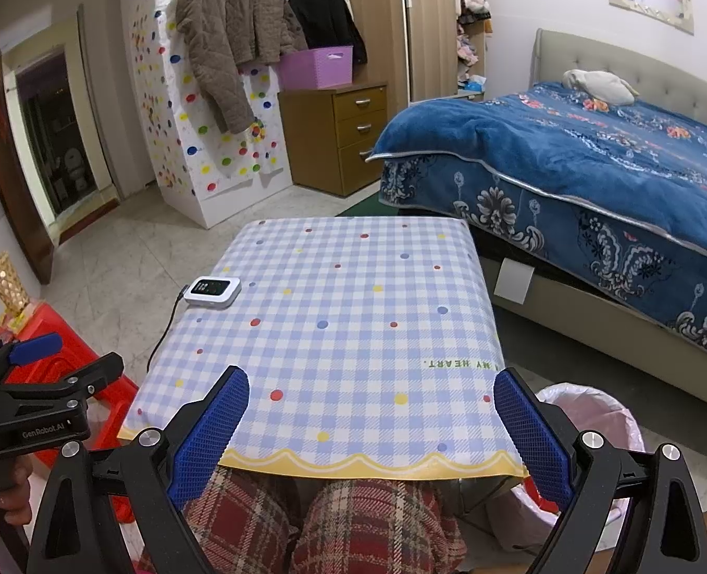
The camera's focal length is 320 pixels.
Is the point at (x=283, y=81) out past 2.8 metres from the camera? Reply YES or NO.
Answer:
NO
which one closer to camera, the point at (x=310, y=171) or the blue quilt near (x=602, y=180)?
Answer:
the blue quilt near (x=602, y=180)
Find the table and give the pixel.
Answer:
(x=357, y=336)
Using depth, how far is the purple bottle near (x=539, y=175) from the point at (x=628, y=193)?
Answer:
not in the image
